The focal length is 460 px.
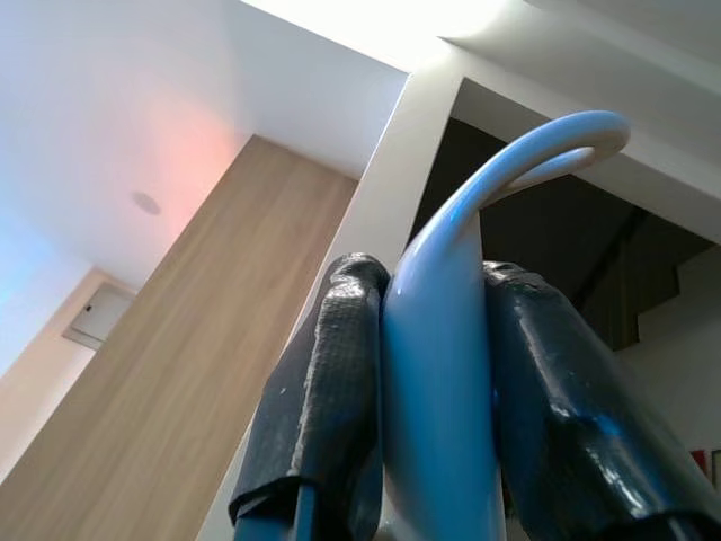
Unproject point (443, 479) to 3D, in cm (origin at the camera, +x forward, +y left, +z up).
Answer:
(6.9, -1.3, -3.3)

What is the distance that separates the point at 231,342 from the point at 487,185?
0.90 meters

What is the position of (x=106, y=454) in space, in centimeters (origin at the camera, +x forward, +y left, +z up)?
(81.9, 45.9, -34.3)

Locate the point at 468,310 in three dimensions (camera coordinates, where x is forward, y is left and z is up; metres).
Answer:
(0.075, -0.018, -0.008)

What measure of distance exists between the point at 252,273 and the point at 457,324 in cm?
96.2

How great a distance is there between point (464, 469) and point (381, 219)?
0.76m

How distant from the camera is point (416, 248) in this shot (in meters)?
0.08

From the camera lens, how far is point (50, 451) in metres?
0.81

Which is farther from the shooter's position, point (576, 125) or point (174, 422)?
point (174, 422)

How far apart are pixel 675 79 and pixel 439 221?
1.12 m

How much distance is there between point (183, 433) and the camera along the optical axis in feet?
2.75

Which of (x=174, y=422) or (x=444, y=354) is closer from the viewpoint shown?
(x=444, y=354)

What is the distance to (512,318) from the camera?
68mm

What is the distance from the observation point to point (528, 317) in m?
0.07

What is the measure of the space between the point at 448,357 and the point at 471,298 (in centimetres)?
1.1

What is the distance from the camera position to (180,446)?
0.83 meters

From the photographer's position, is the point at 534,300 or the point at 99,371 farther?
the point at 99,371

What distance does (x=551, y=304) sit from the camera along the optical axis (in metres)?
0.07

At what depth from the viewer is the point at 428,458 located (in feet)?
0.23

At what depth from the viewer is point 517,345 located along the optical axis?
6.5 cm
